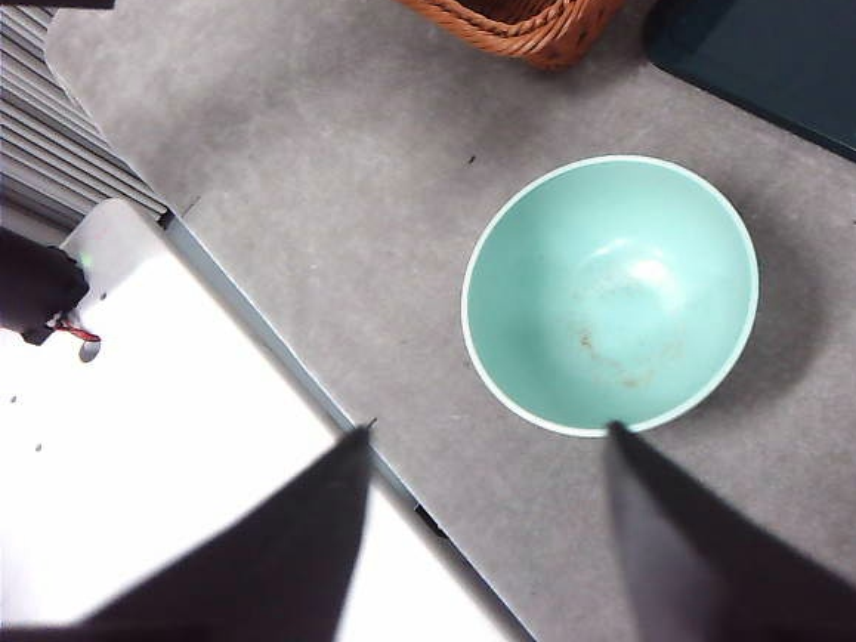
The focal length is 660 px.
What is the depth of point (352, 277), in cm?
38.9
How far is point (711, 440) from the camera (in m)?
0.28
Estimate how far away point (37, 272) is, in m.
0.43
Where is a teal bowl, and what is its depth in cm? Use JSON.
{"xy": [612, 280], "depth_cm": 32.4}
